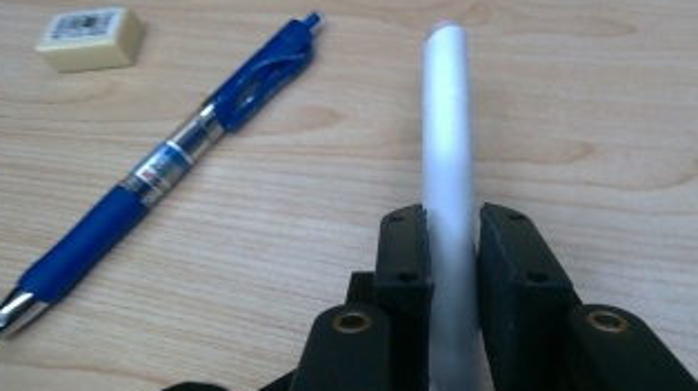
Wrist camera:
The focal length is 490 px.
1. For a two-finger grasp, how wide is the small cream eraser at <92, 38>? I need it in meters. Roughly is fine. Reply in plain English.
The breadth of the small cream eraser at <92, 38> is about 0.02m.
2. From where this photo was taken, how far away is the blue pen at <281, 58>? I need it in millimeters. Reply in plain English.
The distance between the lens and the blue pen at <281, 58> is 172mm.
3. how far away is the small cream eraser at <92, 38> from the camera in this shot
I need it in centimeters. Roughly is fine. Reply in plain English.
Seen from the camera, the small cream eraser at <92, 38> lies at a depth of 18cm.
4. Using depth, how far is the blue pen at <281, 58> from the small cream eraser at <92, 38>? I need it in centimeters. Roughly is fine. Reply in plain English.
The 3D distance between the blue pen at <281, 58> and the small cream eraser at <92, 38> comes to 8cm.
